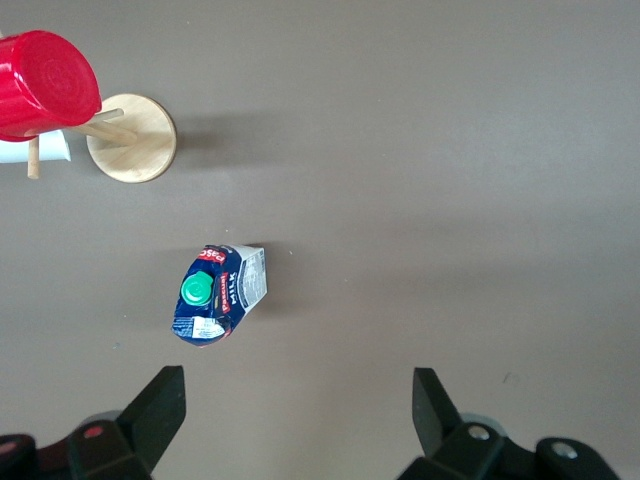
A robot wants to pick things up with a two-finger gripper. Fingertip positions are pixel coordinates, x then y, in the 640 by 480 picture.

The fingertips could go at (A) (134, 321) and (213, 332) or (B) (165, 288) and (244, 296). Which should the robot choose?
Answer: B

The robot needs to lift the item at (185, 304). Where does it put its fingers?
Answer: [[175, 285], [242, 323]]

